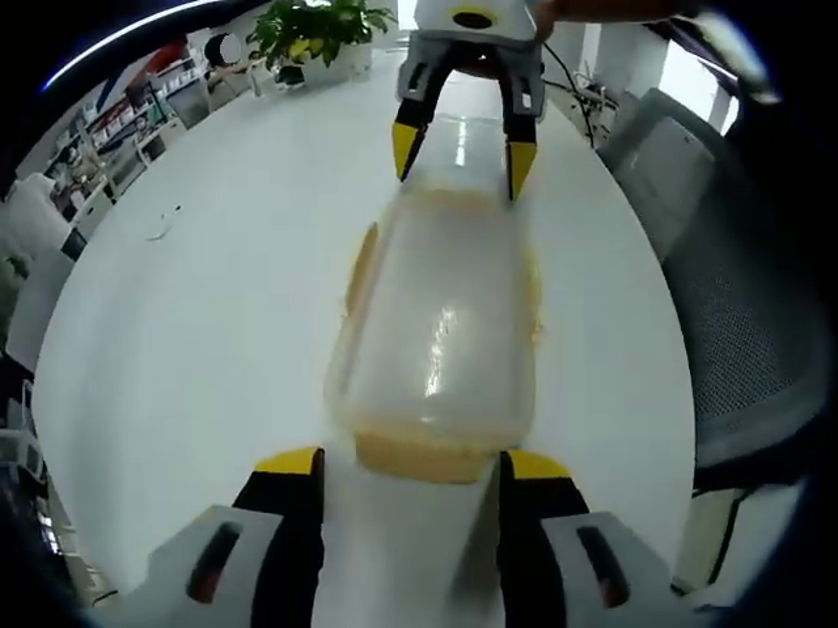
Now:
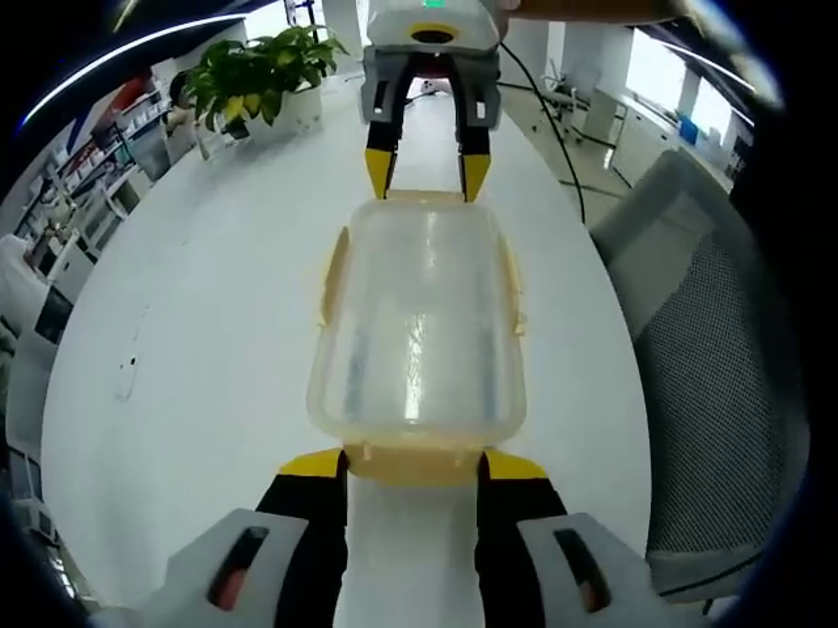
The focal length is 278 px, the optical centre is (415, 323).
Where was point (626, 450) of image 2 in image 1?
[642, 268]
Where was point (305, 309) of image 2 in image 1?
[363, 151]
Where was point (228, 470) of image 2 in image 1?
[261, 246]
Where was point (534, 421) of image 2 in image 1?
[553, 219]
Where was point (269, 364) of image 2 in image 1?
[326, 177]
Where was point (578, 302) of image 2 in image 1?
[582, 173]
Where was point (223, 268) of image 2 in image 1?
[286, 142]
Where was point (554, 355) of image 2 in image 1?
[564, 190]
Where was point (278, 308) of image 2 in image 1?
[338, 152]
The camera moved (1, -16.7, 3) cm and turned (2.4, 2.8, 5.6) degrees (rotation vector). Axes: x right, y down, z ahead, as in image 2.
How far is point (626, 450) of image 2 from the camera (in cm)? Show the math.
Match in image 1: (642, 268)
Lens distortion: too large to triangulate
Depth by eye ≈ 16.4 cm
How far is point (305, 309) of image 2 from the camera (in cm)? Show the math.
Match in image 1: (363, 151)
Lens distortion: too large to triangulate
Depth by eye ≈ 24.7 cm
